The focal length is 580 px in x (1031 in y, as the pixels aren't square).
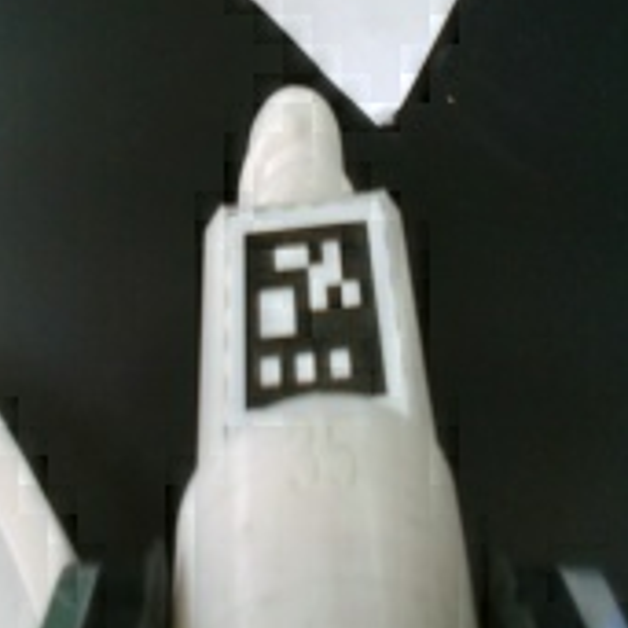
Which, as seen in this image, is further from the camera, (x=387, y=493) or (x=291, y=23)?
(x=291, y=23)

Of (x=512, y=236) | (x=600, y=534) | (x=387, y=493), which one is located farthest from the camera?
(x=512, y=236)

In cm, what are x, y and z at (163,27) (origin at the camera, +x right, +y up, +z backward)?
(-3.9, 4.2, -14.9)

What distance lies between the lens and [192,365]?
120 mm

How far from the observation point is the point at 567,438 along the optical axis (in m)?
0.12

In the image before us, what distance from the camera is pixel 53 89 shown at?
0.465 ft

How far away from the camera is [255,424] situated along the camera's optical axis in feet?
0.22

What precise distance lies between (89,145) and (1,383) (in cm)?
3.8

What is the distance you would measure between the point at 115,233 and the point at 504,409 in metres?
0.09

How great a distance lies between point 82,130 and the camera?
0.14 m

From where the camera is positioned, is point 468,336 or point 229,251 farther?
point 468,336

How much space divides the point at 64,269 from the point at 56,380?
1.6cm

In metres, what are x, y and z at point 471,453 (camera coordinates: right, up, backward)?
(0.031, -0.015, -0.116)

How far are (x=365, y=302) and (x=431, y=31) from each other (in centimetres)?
8.5

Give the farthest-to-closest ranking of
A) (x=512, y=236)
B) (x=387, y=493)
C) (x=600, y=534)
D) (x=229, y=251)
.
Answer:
(x=512, y=236) > (x=600, y=534) > (x=229, y=251) > (x=387, y=493)

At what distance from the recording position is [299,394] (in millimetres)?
70

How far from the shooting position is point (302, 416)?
0.221ft

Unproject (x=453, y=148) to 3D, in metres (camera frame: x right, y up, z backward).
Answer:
(0.033, 0.022, -0.140)

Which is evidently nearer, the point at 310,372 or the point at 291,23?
the point at 310,372

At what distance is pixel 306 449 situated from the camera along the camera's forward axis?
0.07 m

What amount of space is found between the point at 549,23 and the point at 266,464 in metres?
0.12

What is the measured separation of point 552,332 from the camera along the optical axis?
125 mm

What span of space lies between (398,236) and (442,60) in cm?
6.9
